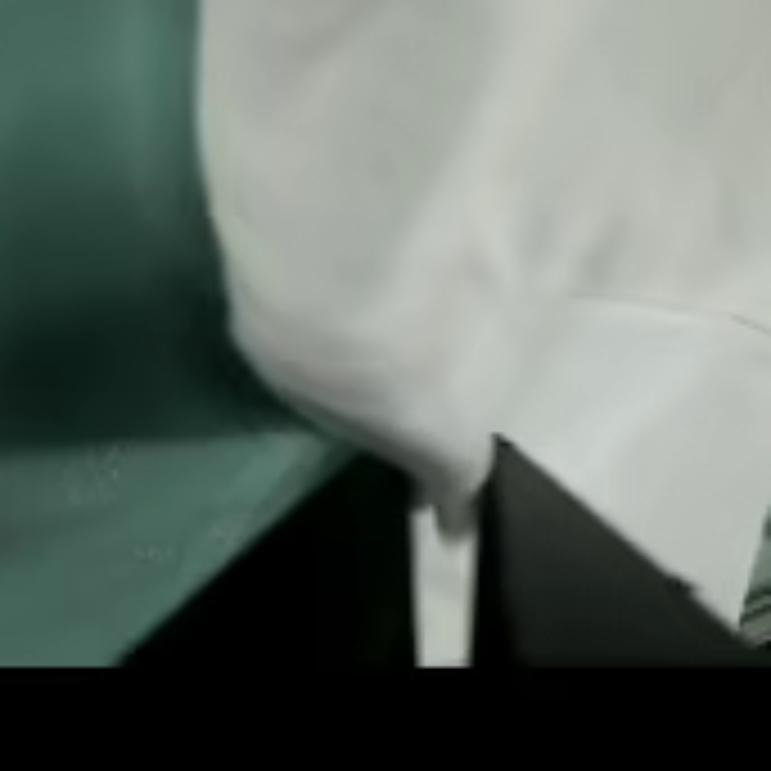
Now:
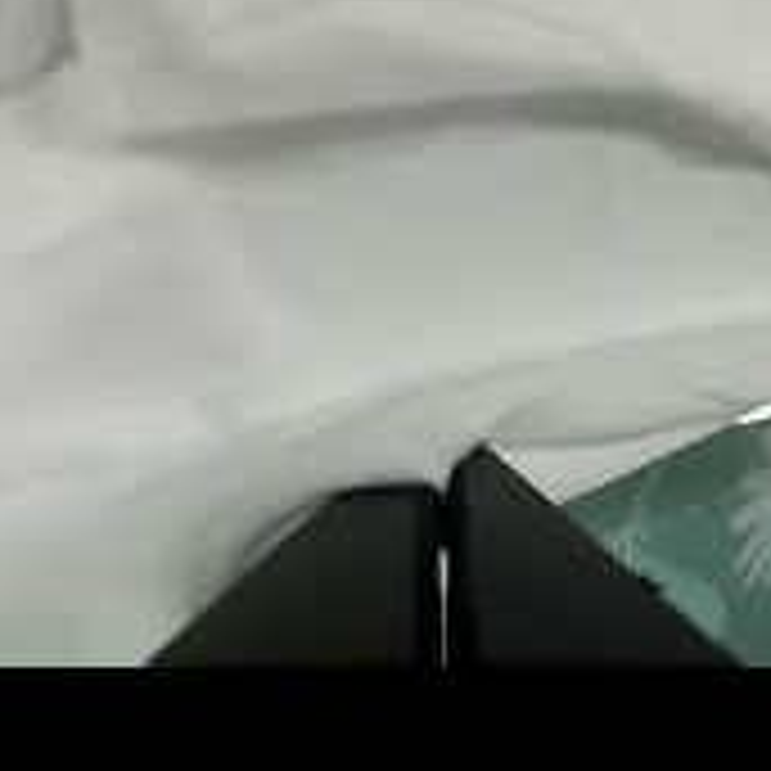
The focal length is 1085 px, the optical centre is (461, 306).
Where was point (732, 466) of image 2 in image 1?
out of view
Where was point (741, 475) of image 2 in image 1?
out of view
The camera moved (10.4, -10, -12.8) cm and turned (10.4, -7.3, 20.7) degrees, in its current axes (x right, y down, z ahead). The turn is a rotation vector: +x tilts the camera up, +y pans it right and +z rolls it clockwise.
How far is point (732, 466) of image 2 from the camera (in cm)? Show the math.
In image 1: out of view, so can't triangulate
Estimated depth ≈ 45.7 cm
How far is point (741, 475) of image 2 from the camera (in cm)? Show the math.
In image 1: out of view, so can't triangulate
Estimated depth ≈ 46.5 cm
